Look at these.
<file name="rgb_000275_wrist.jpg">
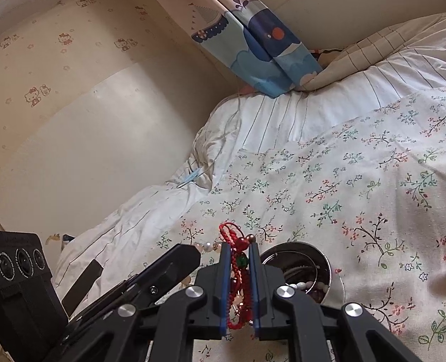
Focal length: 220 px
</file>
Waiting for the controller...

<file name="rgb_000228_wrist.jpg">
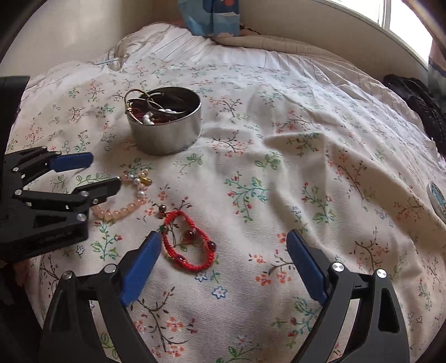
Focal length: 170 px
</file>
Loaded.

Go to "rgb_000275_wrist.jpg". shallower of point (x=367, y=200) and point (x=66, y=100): point (x=367, y=200)
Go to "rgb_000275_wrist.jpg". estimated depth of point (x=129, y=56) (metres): 0.910
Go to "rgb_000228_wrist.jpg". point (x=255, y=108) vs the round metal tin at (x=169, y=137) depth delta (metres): 0.071
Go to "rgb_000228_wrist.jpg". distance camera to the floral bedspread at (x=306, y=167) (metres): 0.179
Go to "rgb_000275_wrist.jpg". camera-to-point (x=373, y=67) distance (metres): 0.493
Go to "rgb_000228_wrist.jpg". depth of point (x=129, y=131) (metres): 0.223
